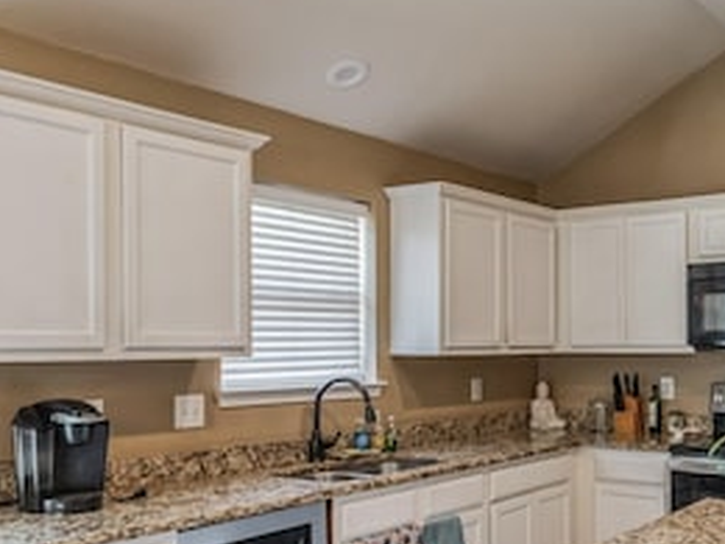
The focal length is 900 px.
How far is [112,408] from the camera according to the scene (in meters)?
3.33

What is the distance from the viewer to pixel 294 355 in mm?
4051

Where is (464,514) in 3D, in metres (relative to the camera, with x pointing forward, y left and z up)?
(3.72, -0.43, -1.03)

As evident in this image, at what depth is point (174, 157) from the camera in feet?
10.5

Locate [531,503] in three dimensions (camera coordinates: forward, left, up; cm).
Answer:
(409, -79, -109)

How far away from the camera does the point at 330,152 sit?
423cm

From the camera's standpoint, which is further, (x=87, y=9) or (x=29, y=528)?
(x=87, y=9)

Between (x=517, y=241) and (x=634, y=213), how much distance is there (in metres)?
0.64

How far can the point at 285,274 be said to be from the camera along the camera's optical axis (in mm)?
4049

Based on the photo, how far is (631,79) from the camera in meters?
4.74

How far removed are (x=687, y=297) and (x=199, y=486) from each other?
2.54 m

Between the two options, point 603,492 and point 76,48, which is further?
point 603,492

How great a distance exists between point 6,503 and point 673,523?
2047 mm

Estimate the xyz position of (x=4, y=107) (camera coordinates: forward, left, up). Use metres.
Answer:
(2.80, 0.96, 0.44)

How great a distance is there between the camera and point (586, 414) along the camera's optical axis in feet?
16.6

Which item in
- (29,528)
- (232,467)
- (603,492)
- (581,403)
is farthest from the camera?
(581,403)

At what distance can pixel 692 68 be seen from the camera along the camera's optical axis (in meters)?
4.81

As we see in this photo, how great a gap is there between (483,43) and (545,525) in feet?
7.34

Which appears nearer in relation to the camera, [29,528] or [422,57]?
[29,528]

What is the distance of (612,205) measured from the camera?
4.95m

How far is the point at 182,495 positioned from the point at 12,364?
668 millimetres

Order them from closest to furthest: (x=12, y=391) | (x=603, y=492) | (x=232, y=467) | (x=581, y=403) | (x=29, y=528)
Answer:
1. (x=29, y=528)
2. (x=12, y=391)
3. (x=232, y=467)
4. (x=603, y=492)
5. (x=581, y=403)

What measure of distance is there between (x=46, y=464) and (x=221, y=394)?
94cm
